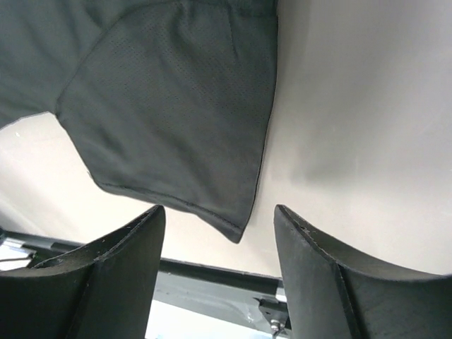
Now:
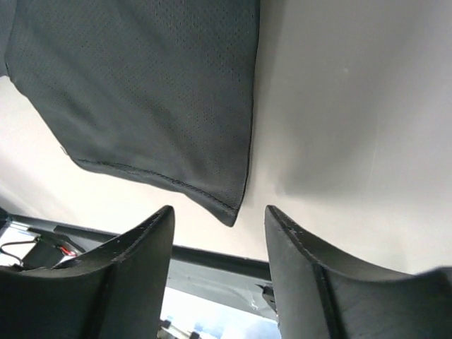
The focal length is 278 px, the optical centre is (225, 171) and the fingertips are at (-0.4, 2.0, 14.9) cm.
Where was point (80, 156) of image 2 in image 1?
[104, 180]
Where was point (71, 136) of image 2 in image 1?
[99, 163]
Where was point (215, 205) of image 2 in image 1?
[224, 225]
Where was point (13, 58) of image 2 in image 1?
[65, 102]
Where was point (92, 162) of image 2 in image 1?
[115, 185]
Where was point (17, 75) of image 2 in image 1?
[64, 115]
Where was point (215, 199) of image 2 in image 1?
[224, 220]
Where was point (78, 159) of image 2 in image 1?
[102, 182]
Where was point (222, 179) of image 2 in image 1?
[231, 203]
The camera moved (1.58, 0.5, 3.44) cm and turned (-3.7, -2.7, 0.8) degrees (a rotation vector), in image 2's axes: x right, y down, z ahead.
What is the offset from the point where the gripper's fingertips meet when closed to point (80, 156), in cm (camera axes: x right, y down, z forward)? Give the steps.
Match in image 1: (104, 180)
Lens distortion: small
With the camera's turn undone = (104, 180) rotated by (3.7, 2.7, -0.8) degrees = (119, 164)
Parallax in x = 119 − 80 = 39 px
Pixels from centre = 119 − 225 = -106 px
Depth = (focal length × move right − pixels from centre × move ahead) / parallax = (278 × 1.58 − (-106) × 3.44) / 39 = (439.24 − (-364.64)) / 39 = 803.88 / 39 = 20.6 cm
Right of the camera ≈ -10.9 cm
Down from the camera ≈ -1.2 cm
From the fingertips = (right, down, depth) − fingertips = (-10.9, -1.2, 20.6) − (-0.4, 2.0, 14.9) = (-10.5, -3.2, 5.7) cm
Between the fingers? no
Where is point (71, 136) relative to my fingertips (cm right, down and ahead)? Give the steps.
Match in image 1: (99, 163)
Lens distortion: small
With the camera's turn undone = (99, 163) rotated by (3.7, 2.7, -0.8) degrees = (114, 147)
Parallax in x = 114 − 71 = 43 px
Pixels from centre = 114 − 225 = -111 px
Depth = (focal length × move right − pixels from centre × move ahead) / parallax = (278 × 1.58 − (-111) × 3.44) / 43 = (439.24 − (-381.84)) / 43 = 821.08 / 43 = 19.1 cm
Right of the camera ≈ -10.7 cm
Down from the camera ≈ -2.5 cm
From the fingertips = (right, down, depth) − fingertips = (-10.7, -2.5, 19.1) − (-0.4, 2.0, 14.9) = (-10.3, -4.5, 4.2) cm
Between the fingers? no
